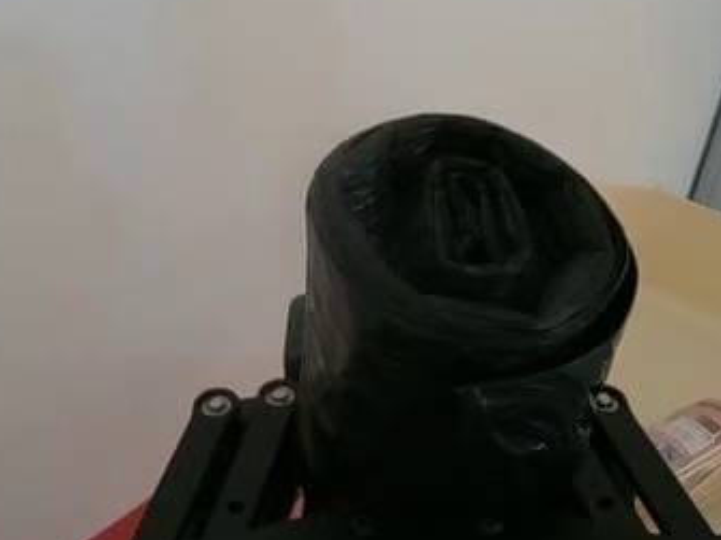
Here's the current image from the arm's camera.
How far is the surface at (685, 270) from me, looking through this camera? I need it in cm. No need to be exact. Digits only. 58
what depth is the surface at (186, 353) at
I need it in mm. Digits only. 315
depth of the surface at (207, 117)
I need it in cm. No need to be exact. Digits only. 27
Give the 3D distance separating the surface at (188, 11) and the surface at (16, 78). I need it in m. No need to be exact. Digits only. 0.06
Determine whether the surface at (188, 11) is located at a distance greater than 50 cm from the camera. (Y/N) N
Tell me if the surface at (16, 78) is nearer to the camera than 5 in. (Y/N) N
